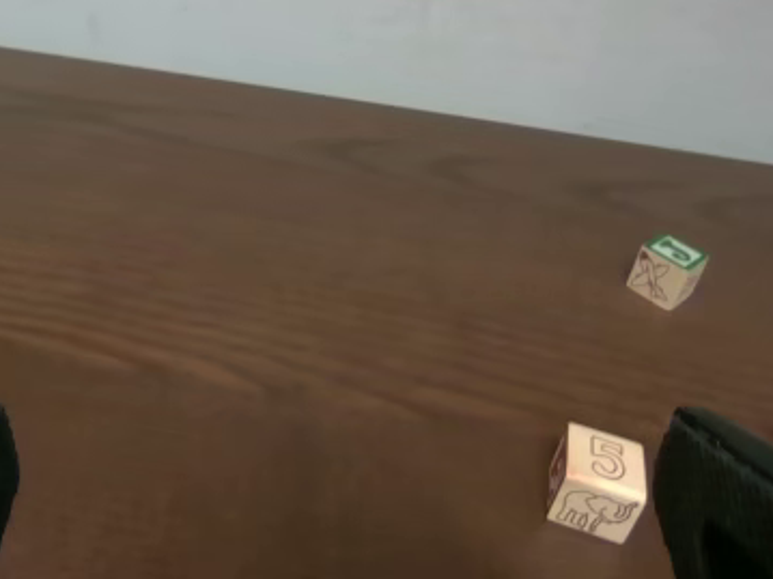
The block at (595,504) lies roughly 0.218 m from the fingertips.
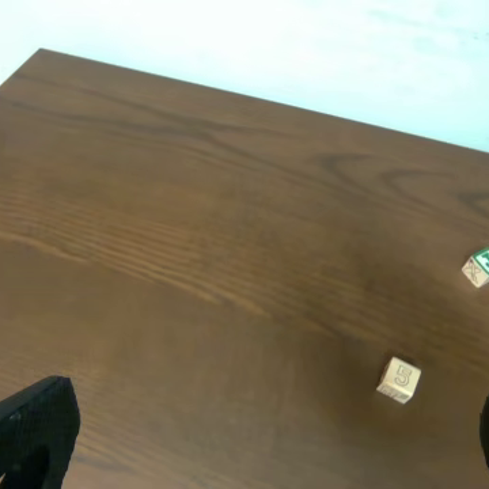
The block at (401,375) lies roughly 0.365 m from the fingertips.
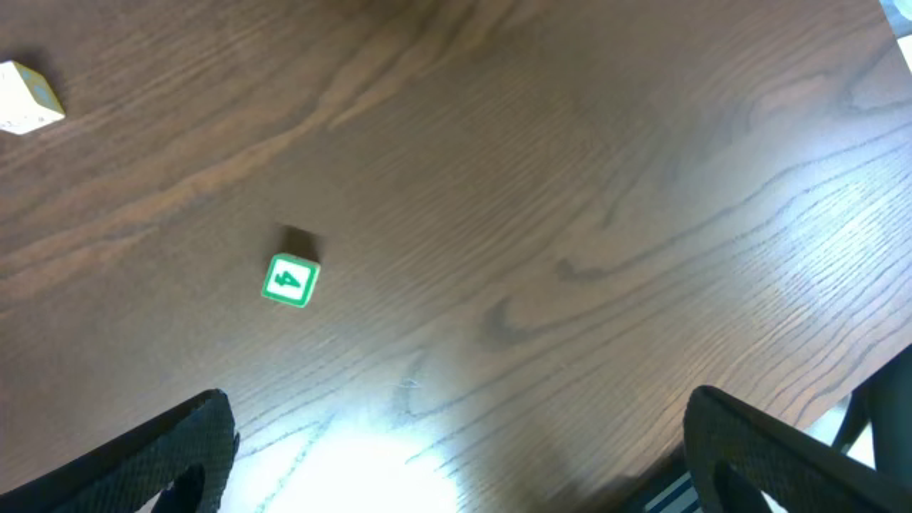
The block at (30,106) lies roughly 0.339 m from the fingertips.
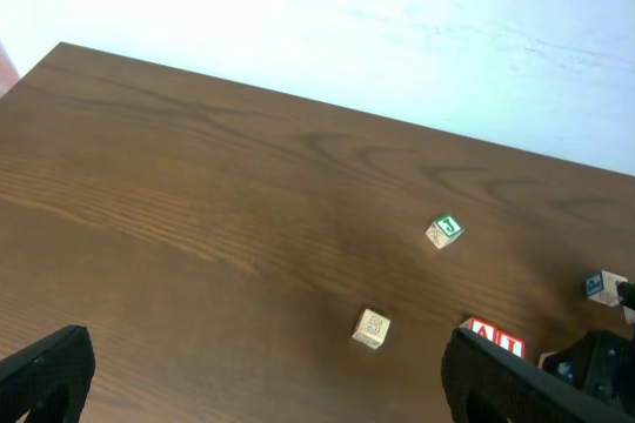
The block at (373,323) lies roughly 0.366 m from the fingertips.
